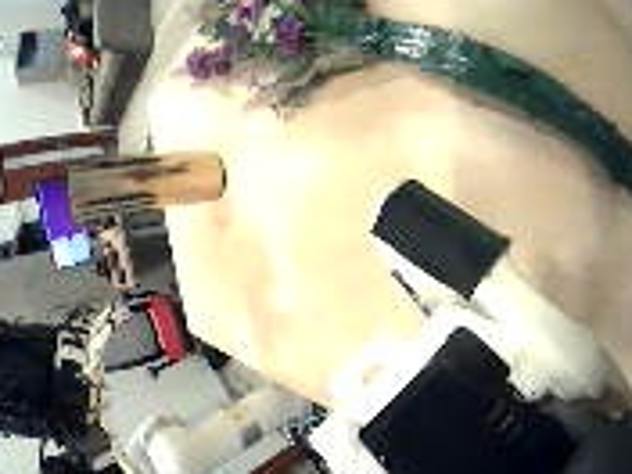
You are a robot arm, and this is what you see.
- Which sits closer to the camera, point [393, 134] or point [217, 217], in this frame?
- Point [393, 134]
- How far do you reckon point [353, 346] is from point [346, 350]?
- 1.5 centimeters
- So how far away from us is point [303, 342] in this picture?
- 43.2 centimeters
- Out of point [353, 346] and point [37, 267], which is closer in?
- Point [353, 346]
